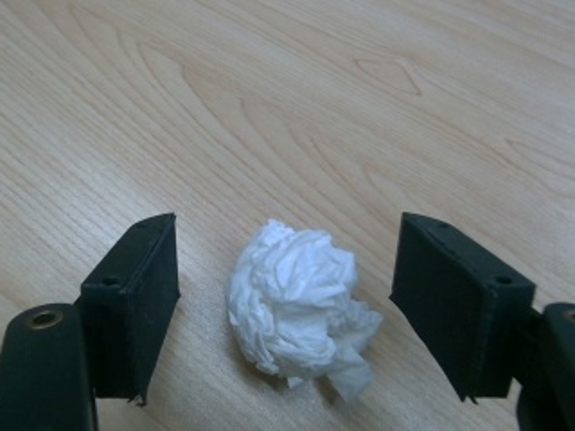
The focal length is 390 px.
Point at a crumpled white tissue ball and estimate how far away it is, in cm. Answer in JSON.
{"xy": [297, 306], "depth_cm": 8.5}
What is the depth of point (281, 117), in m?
0.149
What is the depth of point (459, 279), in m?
0.073
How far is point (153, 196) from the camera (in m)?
0.128
